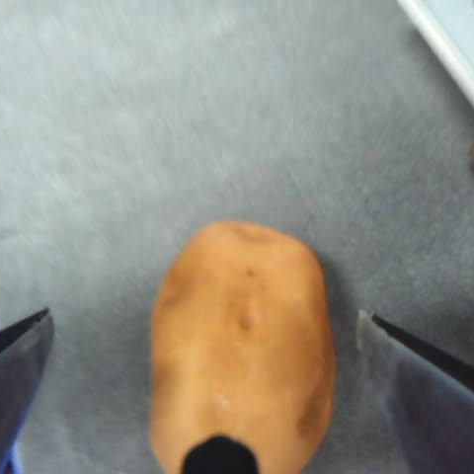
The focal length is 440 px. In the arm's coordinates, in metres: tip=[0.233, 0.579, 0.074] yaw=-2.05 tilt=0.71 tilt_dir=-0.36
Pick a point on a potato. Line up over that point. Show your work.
Potato: at (241, 340)
Going straight down, the gripper lands at: (213, 321)
Gap right in the picture ~ 0.009 m
Gap up in the picture ~ -0.007 m
Picture right, in the arm's axes = (cos(yaw), sin(yaw)) = (cos(-2.05), sin(-2.05)) = (-0.461, -0.887)
Picture up, in the arm's axes = (-sin(yaw), cos(yaw)) = (0.887, -0.461)
Move = gap right * picture right + gap up * picture up = 0.009 * (-0.461, -0.887) + (-0.007) * (0.887, -0.461) = (-0.010, -0.005) m
Target = tip + move = (0.233, 0.579) + (-0.010, -0.005) = (0.223, 0.574) m
Distance to move = sqrt((-0.010)**2 + (-0.005)**2) = 0.011 m
Lined up already (within 0.02 m)? 0.011 < 0.02, so yes
